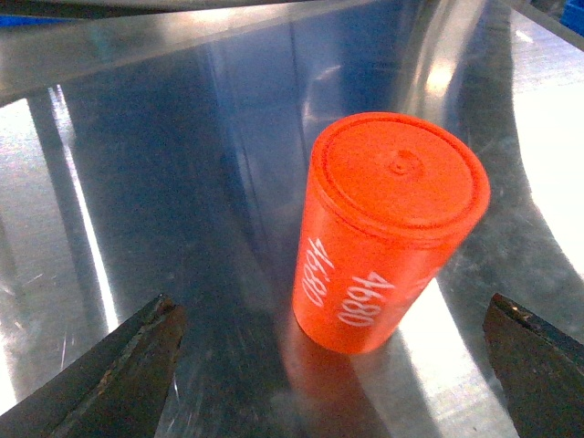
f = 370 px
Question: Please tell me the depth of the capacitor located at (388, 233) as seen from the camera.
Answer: 87mm

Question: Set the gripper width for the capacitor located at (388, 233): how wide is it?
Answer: 46mm

